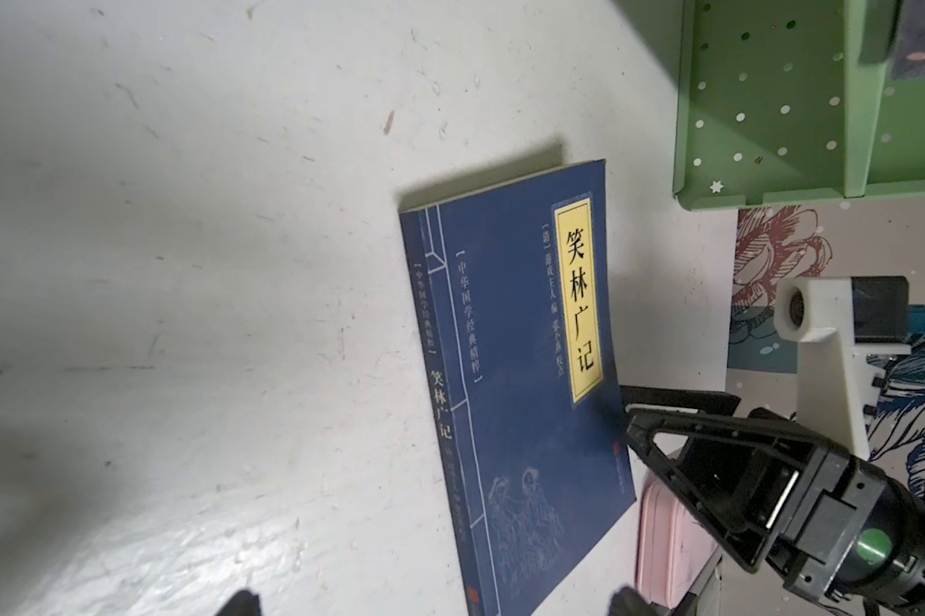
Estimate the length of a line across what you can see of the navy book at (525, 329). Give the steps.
Real span ≈ 18.8 cm
Edge pixels: (501, 184), (566, 575)
Span in pixels = sqrt((566 - 501)^2 + (575 - 184)^2) = 396 px
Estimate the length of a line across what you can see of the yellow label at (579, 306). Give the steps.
Real span ≈ 9.1 cm
Edge pixels: (572, 203), (586, 394)
Span in pixels = sqrt((586 - 572)^2 + (394 - 203)^2) = 192 px
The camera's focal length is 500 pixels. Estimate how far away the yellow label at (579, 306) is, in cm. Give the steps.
Depth = focal length * real span / span in pixels = 500 * 9.1 / 192 = 23.7 cm
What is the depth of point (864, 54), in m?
0.156
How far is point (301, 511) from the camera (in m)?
0.147
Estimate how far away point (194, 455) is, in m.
0.121
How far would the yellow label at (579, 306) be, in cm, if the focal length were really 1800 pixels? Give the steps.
Depth = focal length * real span / span in pixels = 1800 * 9.1 / 192 = 85.3 cm
